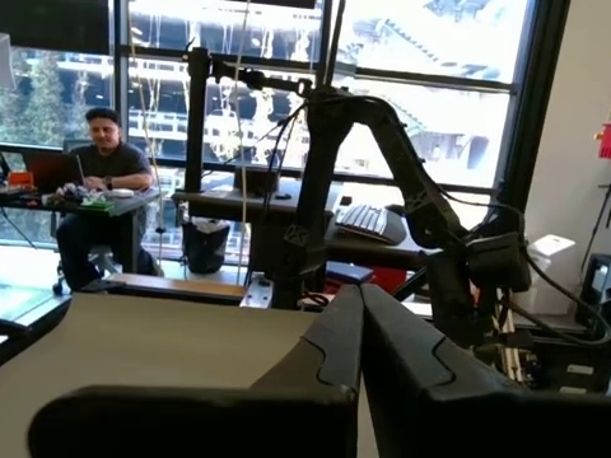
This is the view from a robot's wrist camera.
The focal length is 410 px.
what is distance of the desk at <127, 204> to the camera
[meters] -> 2.056
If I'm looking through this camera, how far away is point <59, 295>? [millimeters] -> 2667
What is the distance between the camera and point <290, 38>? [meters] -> 3.185
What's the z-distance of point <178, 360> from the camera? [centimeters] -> 59.4
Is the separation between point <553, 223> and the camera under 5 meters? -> Yes
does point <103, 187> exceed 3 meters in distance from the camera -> No
